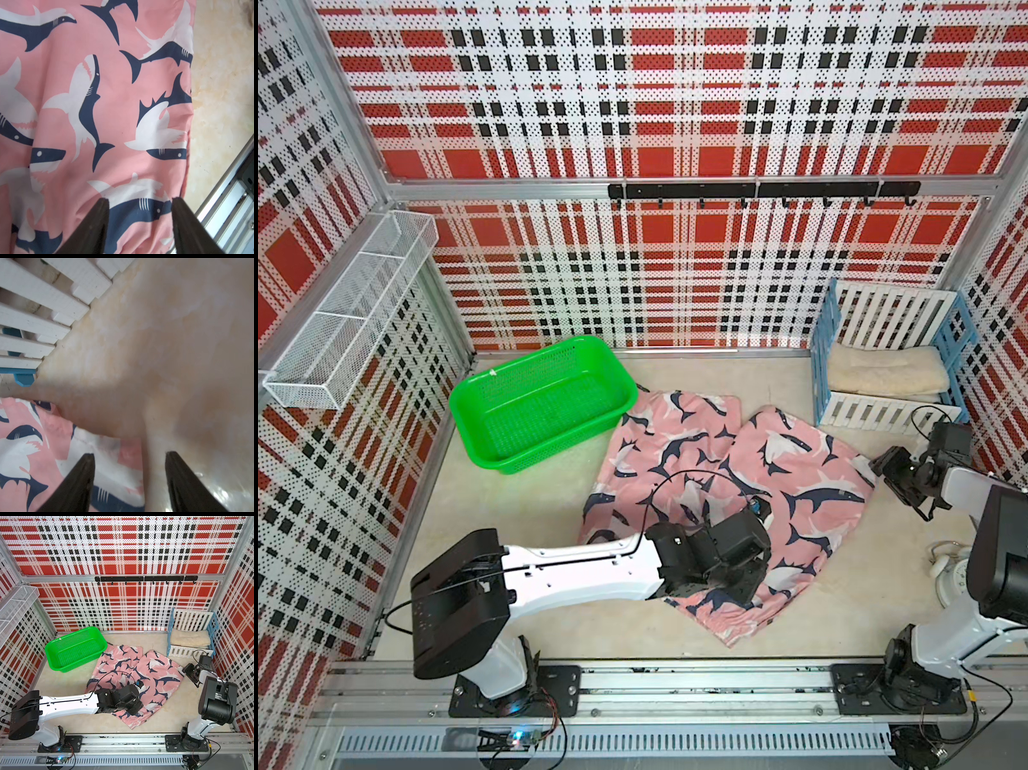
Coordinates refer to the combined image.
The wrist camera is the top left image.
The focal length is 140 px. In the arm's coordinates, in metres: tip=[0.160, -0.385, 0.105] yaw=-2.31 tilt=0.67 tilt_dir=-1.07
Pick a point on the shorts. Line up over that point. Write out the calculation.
Shorts: at (65, 110)
Where the gripper would land: (120, 179)
Error right in the picture ≈ -0.069 m
Error up in the picture ≈ 0.080 m
Picture right, in the arm's axes = (cos(yaw), sin(yaw)) = (cos(-2.31), sin(-2.31)) = (-0.674, -0.739)
Picture up, in the arm's axes = (-sin(yaw), cos(yaw)) = (0.739, -0.674)
Move = error right × picture right + error up × picture up = -0.069 × (-0.674, -0.739) + 0.080 × (0.739, -0.674) = (0.106, -0.003) m
New position = tip + move = (0.160, -0.385) + (0.106, -0.003) = (0.266, -0.388) m
Length of the move = √(0.106² + (-0.003)²) = 0.106 m
Lined up to begin with (within 0.02 m)? 0.106 ≥ 0.02, so no
